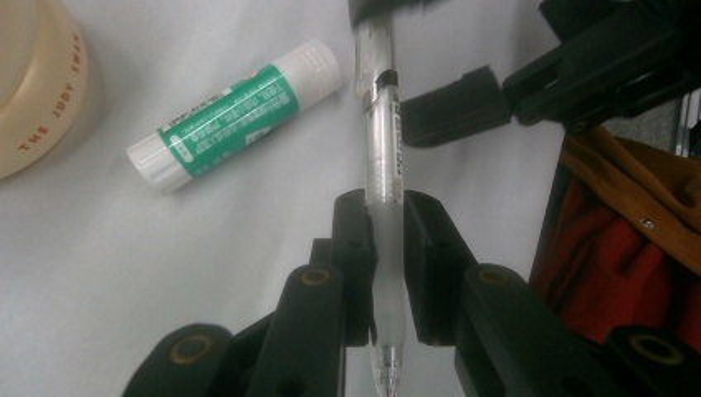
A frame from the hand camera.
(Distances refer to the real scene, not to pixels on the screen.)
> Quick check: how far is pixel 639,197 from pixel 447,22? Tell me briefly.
Between pixel 639,197 and pixel 447,22, the distance is 20.7cm.
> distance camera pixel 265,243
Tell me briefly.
In camera coordinates, pixel 265,243 has a depth of 16.7cm.
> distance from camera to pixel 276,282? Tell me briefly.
Along the camera's viewing axis, pixel 276,282 is 16.5cm out.
